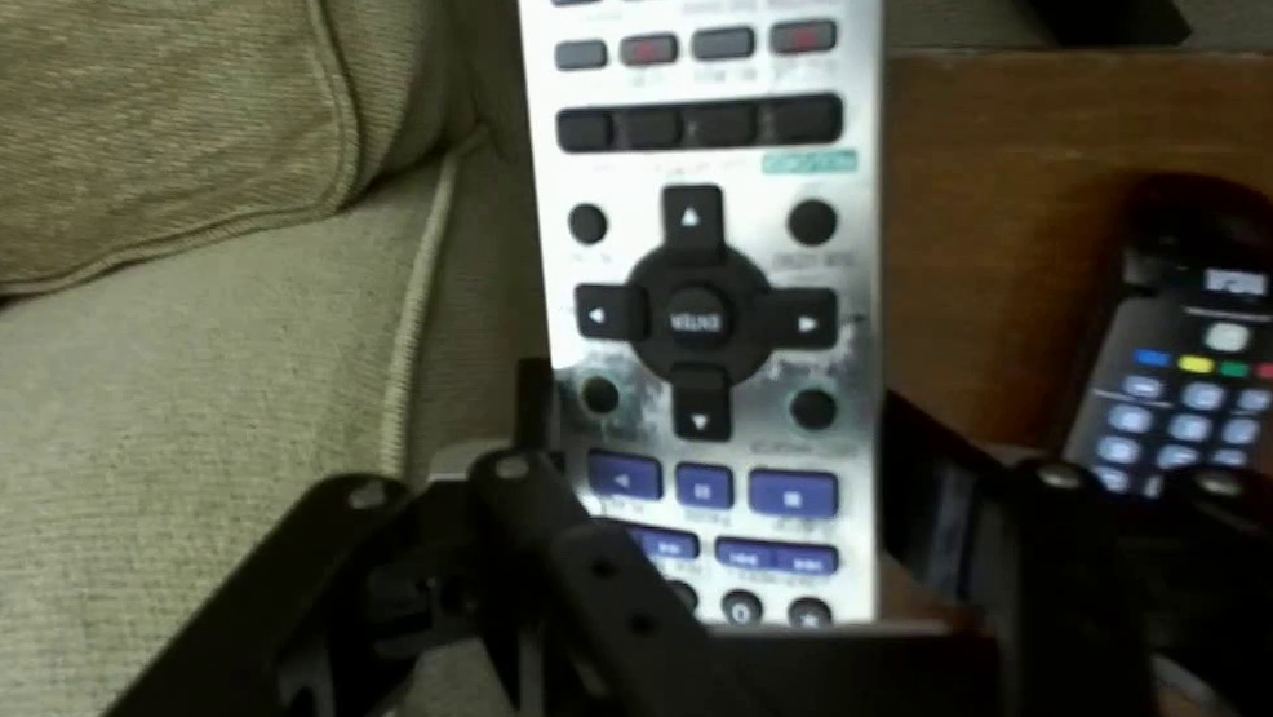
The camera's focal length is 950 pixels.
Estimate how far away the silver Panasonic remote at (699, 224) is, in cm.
13.8
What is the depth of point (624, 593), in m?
0.093
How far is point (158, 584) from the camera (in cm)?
25.2
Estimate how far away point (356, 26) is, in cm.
39.2
